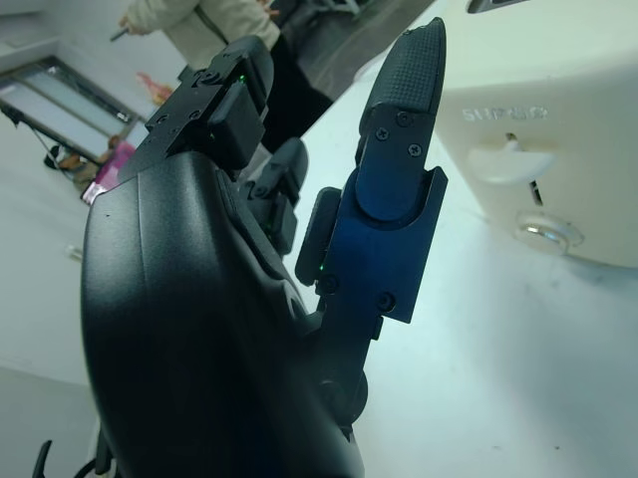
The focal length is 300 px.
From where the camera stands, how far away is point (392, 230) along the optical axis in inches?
2.18

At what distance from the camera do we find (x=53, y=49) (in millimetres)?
2977

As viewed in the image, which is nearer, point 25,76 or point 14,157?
point 14,157

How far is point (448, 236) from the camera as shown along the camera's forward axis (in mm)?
266

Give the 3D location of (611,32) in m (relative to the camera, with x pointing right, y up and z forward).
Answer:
(0.094, 0.062, 0.088)

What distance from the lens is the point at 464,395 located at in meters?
0.206

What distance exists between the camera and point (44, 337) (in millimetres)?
1508

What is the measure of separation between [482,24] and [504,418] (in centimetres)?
22.4

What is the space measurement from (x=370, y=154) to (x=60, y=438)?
6.177 feet

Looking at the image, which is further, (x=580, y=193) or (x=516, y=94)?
(x=580, y=193)

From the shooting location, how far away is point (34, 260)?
1.724m

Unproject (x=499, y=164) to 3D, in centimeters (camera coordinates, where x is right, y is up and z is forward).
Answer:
(8.6, 3.0, 13.4)

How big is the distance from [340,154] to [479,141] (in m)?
0.321

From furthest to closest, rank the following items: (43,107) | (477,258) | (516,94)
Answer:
1. (43,107)
2. (477,258)
3. (516,94)

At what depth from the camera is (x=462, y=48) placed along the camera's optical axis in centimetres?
13.2

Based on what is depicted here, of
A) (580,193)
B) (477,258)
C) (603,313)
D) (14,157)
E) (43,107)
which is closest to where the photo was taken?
(580,193)

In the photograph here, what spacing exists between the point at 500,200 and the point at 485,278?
0.080 meters

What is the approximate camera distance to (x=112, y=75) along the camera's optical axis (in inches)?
123.84

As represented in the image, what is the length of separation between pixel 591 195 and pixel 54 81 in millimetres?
4284

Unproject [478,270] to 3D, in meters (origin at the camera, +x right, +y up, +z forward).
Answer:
(0.133, -0.031, 0.236)

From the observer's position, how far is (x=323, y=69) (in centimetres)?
244.4

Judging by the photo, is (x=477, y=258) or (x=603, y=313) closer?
(x=603, y=313)

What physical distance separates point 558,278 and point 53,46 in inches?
172.32
